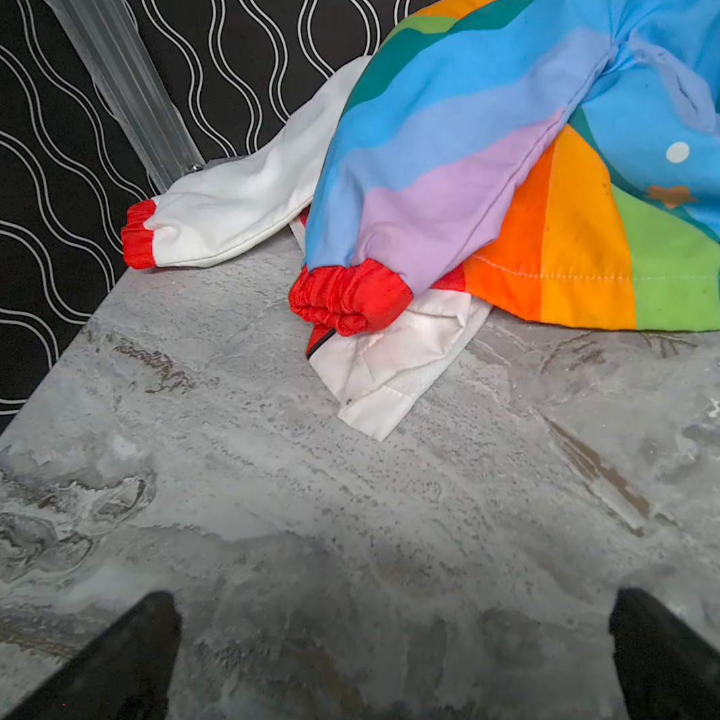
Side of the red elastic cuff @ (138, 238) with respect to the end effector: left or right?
From what I can see, left.

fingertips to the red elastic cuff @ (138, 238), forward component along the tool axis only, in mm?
Around 232 millimeters to go.

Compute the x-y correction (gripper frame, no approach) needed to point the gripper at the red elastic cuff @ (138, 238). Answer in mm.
It's 163 millimeters to the left and 26 millimeters up in the gripper's frame.

